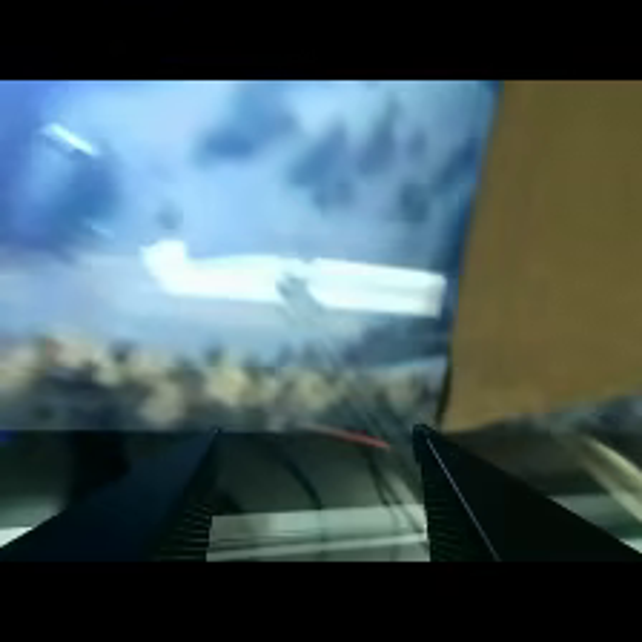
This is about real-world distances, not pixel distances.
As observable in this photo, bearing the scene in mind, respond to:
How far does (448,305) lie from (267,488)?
101 mm

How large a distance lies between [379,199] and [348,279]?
3.0 centimetres

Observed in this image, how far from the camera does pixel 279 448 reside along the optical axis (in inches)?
10.48

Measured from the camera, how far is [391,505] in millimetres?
295

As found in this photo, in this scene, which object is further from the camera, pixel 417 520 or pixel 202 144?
pixel 417 520

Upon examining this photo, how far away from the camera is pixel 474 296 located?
0.268 m

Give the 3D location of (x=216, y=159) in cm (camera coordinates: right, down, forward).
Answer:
(-2.6, -5.5, 21.7)

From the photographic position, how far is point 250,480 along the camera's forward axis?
0.267 m

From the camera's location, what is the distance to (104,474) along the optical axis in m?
0.246

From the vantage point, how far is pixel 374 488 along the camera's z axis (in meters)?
0.288

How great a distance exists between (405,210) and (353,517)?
0.130 meters

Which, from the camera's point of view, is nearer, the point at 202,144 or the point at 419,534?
the point at 202,144

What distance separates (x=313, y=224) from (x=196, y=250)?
4.2 cm

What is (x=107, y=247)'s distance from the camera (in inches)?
8.52

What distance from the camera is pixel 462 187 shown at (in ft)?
0.823

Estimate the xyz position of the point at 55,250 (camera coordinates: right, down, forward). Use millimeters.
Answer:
(-75, -25, 212)

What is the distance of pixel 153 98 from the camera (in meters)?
0.204

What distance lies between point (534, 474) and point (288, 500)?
0.389 ft

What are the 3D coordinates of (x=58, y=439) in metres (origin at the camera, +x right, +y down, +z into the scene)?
(-0.083, 0.037, 0.236)

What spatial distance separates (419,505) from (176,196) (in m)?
0.171
